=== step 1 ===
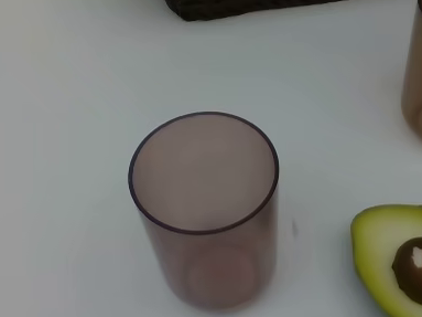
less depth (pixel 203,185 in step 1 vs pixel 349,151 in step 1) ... Pixel 203,185 in step 1
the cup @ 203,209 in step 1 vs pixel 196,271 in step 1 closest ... Pixel 196,271 in step 1
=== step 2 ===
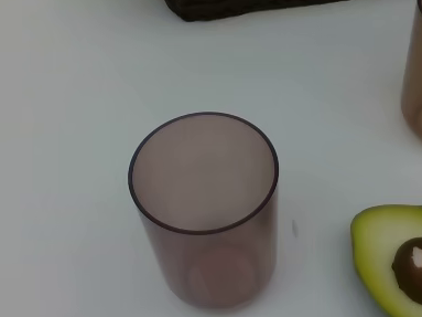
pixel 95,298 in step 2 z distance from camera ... 39.4 cm
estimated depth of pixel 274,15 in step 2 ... 52.3 cm
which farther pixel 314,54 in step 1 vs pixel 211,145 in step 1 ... Pixel 314,54 in step 1
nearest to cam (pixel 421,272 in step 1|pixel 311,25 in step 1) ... Pixel 421,272 in step 1
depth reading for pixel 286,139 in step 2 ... 45.1 cm
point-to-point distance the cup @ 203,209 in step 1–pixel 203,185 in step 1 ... 2.1 cm
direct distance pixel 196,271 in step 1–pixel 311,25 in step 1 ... 25.1 cm
